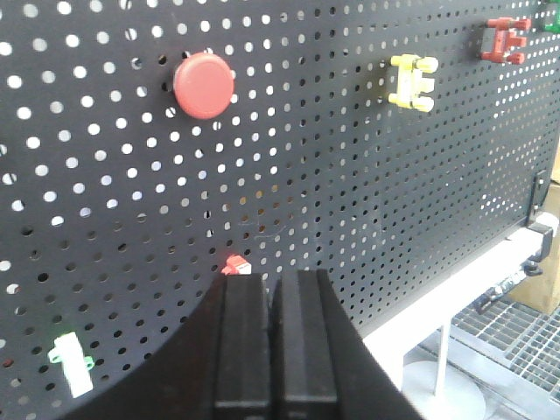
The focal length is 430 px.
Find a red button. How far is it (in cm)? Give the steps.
Location: (203, 83)
Edge pixels: (204, 52), (204, 118)
Size in the image = 118 - 52 = 66 px
Actual size ≈ 3.7 cm
Depth = focal length × actual size / size in the image = 430 × 3.7 / 66 = 24.1 cm
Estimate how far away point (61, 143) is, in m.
0.239
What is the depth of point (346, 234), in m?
0.422
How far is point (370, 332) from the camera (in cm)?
50.8
